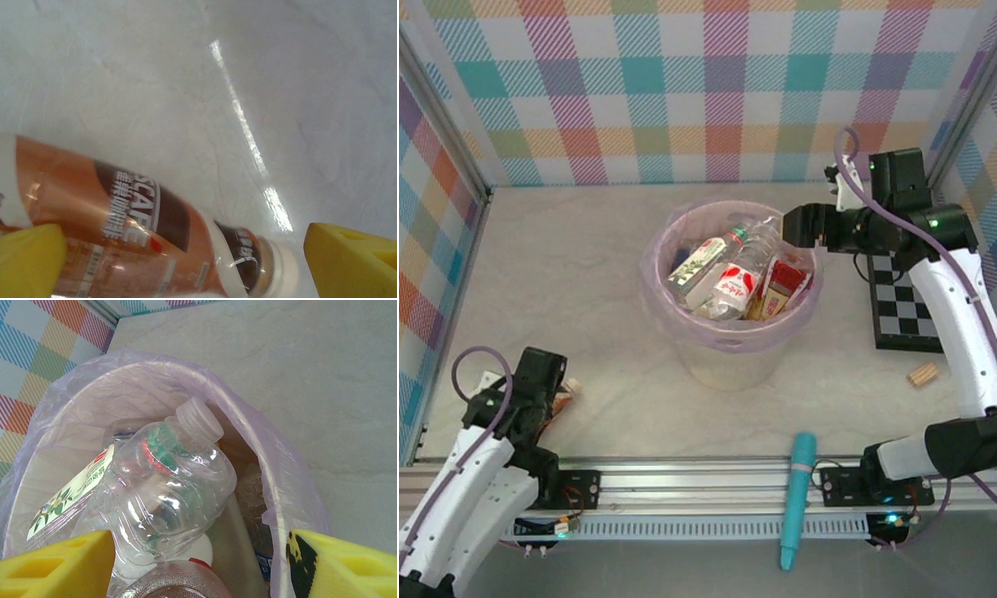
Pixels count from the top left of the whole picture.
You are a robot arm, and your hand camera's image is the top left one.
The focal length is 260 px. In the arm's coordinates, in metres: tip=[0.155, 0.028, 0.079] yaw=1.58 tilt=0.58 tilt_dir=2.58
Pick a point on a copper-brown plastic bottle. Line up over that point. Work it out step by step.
Copper-brown plastic bottle: at (124, 225)
Spot straight below the gripper: (172, 228)
Error right in the image ≈ -0.020 m
Error up in the image ≈ 0.005 m
Image right, in the arm's axes = (cos(yaw), sin(yaw)) = (cos(1.58), sin(1.58)) = (-0.009, 1.000)
Image up, in the arm's axes = (-sin(yaw), cos(yaw)) = (-1.000, -0.009)
Move = error right · image right + error up · image up = -0.020 · (-0.009, 1.000) + 0.005 · (-1.000, -0.009) = (-0.005, -0.020) m
New position = tip + move = (0.155, 0.028) + (-0.005, -0.020) = (0.150, 0.008) m
Length of the move = √((-0.005)² + (-0.020)²) = 0.021 m
Lined up before the move (within 0.02 m)? 0.021 ≥ 0.02, so no
